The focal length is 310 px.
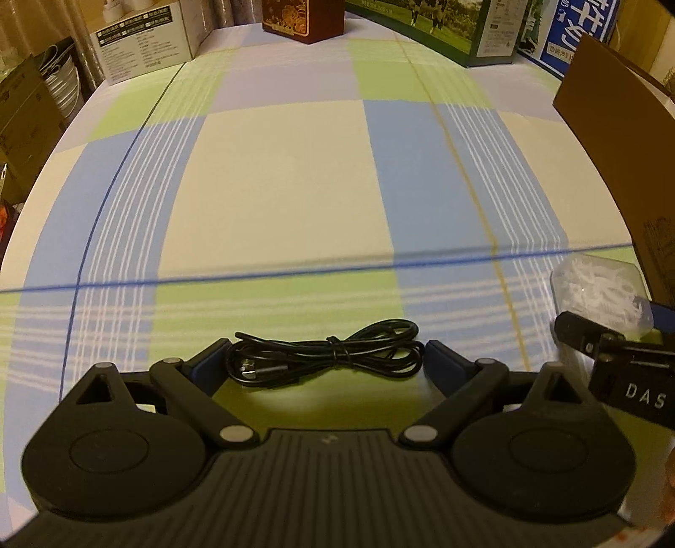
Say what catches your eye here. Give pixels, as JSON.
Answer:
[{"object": "coiled black cable", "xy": [325, 358]}]

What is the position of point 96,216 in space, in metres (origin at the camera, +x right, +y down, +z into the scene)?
(-0.184, -0.040, 0.197)

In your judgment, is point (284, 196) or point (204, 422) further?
point (284, 196)

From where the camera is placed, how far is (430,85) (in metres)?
0.281

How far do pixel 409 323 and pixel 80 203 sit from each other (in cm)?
27.1

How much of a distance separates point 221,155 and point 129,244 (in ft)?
0.317

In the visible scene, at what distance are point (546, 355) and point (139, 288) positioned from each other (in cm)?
25.3

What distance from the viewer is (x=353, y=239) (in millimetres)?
187

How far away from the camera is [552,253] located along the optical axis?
0.185m

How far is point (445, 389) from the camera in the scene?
115mm

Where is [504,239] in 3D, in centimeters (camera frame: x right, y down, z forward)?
(11.9, -1.9, 18.9)

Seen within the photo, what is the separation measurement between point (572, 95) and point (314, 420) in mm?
418

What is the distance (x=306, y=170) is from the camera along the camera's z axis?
8.43 inches

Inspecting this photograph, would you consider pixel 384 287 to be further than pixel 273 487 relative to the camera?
Yes

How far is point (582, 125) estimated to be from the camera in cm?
24.3

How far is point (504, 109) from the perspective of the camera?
269 mm

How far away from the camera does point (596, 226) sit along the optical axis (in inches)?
7.81

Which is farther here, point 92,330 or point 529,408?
point 92,330
